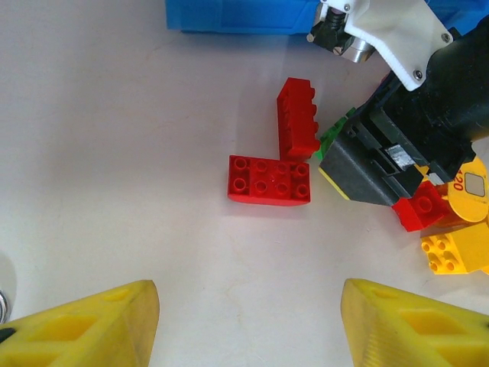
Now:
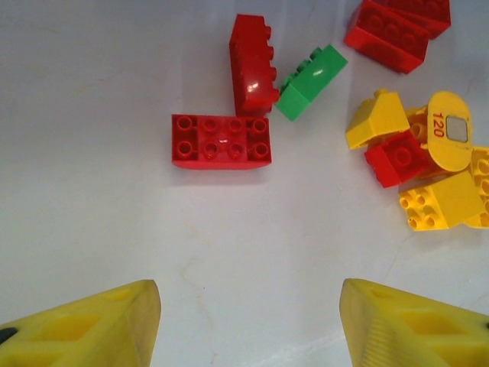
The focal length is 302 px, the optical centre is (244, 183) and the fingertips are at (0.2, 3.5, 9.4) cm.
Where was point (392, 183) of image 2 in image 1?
[415, 227]
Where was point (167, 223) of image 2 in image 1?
[218, 247]
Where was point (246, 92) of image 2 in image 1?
[292, 140]
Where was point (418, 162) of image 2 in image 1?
[438, 210]
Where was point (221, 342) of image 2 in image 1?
[256, 359]
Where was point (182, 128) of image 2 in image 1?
[238, 167]
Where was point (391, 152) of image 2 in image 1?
[414, 200]
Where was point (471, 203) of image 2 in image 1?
[487, 252]
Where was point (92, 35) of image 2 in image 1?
[166, 86]
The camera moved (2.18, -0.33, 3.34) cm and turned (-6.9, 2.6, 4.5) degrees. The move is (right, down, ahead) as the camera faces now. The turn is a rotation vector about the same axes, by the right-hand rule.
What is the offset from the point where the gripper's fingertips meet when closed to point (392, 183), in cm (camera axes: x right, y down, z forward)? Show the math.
In image 1: (415, 227)
Lens distortion: small
With the camera's turn undone = (415, 227) rotated by (6.9, -2.6, -4.5) degrees = (398, 177)
Shift in x = 398 − 392 = 6 px, too small to triangulate
Depth by eye ≈ 21.6 cm
Right of the camera = (x − centre x) × depth / focal length = (392 − 244) × 21.6 / 302 = 10.6 cm
Down from the camera = (y − centre y) × depth / focal length = (183 − 183) × 21.6 / 302 = 0.0 cm
Offset = (right, down, depth) − fingertips = (10.6, 0.0, 21.6) − (0.2, 3.5, 9.4) = (10.4, -3.5, 12.2) cm
If I closed now, would that point be between the fingertips? no
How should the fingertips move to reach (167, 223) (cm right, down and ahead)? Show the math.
In image 1: (218, 247)
Lens distortion: small
With the camera's turn undone = (218, 247) rotated by (6.9, -2.6, -4.5) degrees = (208, 212)
Shift in x = 208 − 167 = 41 px
Pixels from centre = 208 − 244 = -36 px
Depth = (focal length × move right − pixels from centre × move ahead) / shift = (302 × 2.18 − (-36) × 3.34) / 41 = (658.36 − (-120.24)) / 41 = 778.6 / 41 = 19.0 cm
Right of the camera = (x − centre x) × depth / focal length = (167 − 244) × 19.0 / 302 = -4.8 cm
Down from the camera = (y − centre y) × depth / focal length = (223 − 183) × 19.0 / 302 = 2.5 cm
Offset = (right, down, depth) − fingertips = (-4.8, 2.5, 19.0) − (0.2, 3.5, 9.4) = (-5.0, -1.0, 9.6) cm
If I closed now, would that point be between the fingertips? no
